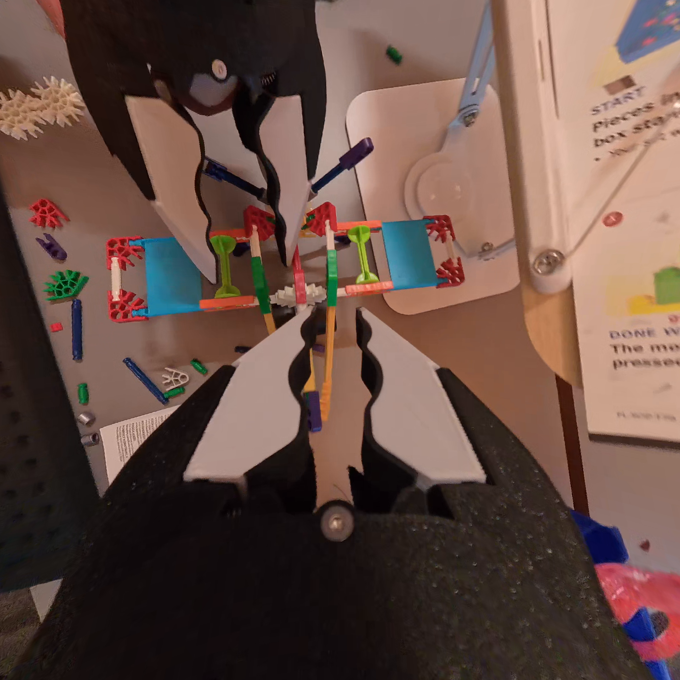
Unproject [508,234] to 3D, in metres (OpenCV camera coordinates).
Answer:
(0.186, -0.117, 0.315)

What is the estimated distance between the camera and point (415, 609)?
1.64 inches

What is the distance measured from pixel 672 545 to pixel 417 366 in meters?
0.569

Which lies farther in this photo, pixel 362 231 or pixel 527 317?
pixel 362 231

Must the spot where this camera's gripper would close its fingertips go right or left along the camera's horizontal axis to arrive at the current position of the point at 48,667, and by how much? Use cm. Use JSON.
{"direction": "left", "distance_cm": 4.0}

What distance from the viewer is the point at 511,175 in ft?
0.497

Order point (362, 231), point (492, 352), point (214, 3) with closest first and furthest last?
point (214, 3) < point (362, 231) < point (492, 352)

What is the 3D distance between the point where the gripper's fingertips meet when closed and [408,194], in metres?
0.206

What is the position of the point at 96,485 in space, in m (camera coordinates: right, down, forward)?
(-0.232, 0.138, 0.272)

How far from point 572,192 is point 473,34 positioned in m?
0.298

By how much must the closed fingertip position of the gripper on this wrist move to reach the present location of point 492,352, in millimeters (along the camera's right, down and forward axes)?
(173, 30, 173)

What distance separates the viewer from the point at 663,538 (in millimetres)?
376

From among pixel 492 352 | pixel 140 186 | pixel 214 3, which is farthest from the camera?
pixel 492 352

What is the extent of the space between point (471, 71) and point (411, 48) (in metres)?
0.106

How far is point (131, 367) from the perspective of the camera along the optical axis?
265 millimetres

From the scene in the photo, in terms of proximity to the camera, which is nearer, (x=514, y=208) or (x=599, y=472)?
(x=514, y=208)

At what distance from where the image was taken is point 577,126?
0.434 feet

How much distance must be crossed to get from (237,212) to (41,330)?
202 mm

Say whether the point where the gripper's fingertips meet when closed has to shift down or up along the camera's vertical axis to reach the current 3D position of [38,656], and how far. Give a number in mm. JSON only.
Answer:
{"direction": "down", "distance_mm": 60}

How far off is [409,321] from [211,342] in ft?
0.672

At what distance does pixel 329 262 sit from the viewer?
191 millimetres

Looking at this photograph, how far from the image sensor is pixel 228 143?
27.2 cm

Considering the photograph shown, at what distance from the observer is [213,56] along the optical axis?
11.3 cm

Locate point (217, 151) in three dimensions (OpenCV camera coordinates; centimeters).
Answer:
(-11.7, -18.0, 27.1)

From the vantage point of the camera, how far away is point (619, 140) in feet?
0.411

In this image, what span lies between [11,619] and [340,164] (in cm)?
177.7

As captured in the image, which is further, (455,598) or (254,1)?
(254,1)
